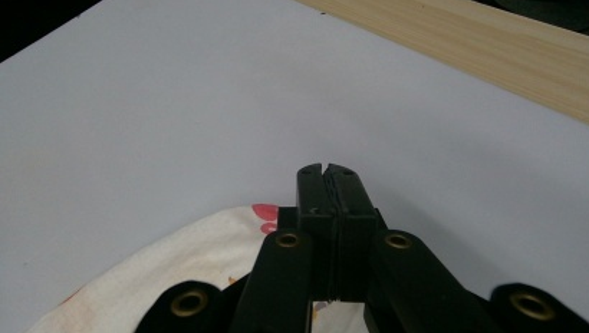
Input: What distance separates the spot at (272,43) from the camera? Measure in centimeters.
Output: 23.1 cm.
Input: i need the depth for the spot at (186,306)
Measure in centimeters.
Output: That's 5.8 cm.
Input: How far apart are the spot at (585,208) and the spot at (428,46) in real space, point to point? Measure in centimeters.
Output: Just about 15.1 cm.
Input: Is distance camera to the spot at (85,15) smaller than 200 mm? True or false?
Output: false
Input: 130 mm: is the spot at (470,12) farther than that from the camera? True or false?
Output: true
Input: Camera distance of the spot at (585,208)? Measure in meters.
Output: Looks like 0.140 m.
